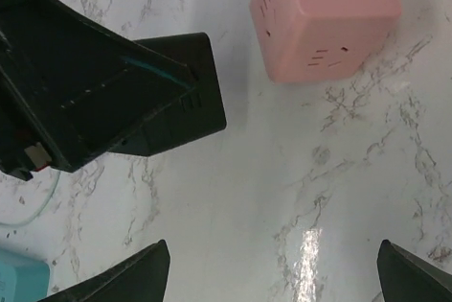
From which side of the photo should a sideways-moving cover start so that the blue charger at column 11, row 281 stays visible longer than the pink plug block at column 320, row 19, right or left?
right
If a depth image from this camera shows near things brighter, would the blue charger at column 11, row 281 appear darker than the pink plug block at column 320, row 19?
yes
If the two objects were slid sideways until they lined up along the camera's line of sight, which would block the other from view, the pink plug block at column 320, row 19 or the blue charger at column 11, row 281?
the pink plug block
